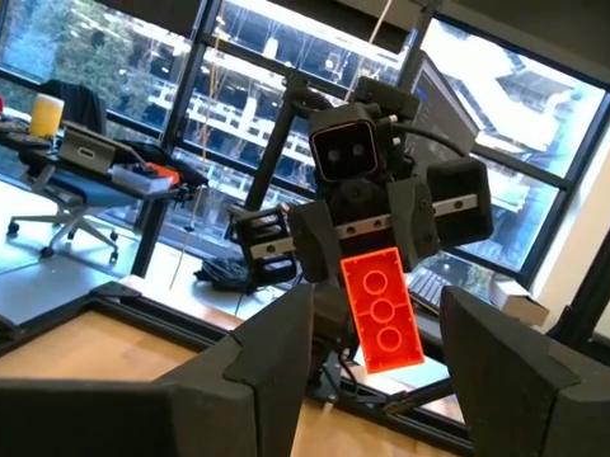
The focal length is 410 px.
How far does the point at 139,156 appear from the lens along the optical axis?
2.127m

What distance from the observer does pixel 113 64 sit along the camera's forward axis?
3531 mm

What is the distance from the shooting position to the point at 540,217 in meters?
3.415

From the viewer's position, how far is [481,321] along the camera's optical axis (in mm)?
77

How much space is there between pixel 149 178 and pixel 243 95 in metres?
1.695

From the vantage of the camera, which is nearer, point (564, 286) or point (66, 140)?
point (66, 140)

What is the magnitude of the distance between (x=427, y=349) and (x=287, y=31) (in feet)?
10.208

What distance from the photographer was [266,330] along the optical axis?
7.7 cm

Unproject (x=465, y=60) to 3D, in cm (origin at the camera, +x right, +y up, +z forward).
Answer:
(134.0, 140.1, 330.7)

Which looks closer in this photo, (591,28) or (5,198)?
(591,28)

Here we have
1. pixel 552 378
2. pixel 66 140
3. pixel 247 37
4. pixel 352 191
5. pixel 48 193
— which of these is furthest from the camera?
pixel 247 37

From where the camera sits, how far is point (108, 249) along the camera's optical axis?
3.245 metres

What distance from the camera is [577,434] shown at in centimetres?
4.9

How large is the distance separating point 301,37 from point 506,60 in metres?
1.702

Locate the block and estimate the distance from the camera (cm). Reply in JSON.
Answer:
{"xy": [383, 309], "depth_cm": 24.3}

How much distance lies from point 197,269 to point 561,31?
3.414 metres

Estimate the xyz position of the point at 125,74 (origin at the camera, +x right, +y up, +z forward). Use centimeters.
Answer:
(-147.8, 127.9, 353.4)

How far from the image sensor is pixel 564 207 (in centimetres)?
328.8
